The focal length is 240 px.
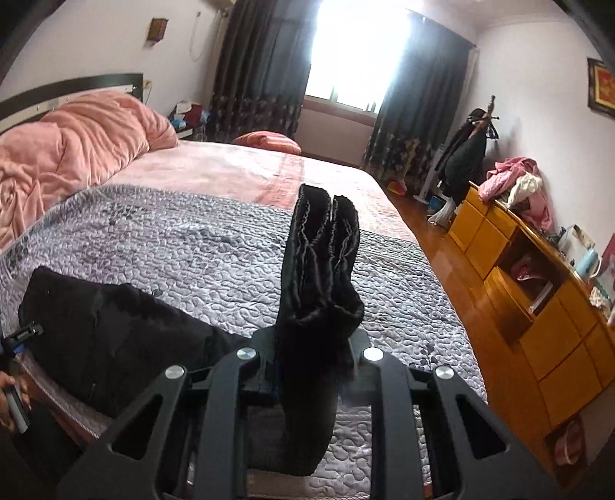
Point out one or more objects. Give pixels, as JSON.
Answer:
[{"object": "pants", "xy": [319, 269]}]

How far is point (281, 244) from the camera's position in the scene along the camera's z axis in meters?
0.646

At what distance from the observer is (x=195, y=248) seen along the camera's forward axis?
0.541m

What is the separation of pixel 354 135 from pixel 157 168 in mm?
2736

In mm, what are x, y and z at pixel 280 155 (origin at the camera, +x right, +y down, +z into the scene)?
(-192, -646, 1478)

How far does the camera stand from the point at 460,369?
415 millimetres

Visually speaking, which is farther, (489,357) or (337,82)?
(337,82)

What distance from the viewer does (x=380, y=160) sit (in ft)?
10.031

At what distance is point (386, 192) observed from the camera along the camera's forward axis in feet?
9.985

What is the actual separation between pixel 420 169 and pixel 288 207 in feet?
9.936

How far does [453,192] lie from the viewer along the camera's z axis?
7.028 feet

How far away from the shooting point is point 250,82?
2456 millimetres

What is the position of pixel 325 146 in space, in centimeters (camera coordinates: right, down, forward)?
(22.9, -146.6, 306.2)

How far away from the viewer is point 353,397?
67 millimetres

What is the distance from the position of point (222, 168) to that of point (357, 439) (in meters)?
1.160

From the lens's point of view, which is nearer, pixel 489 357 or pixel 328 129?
pixel 489 357

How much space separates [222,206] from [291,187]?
381 millimetres

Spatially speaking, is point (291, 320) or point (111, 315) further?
point (111, 315)
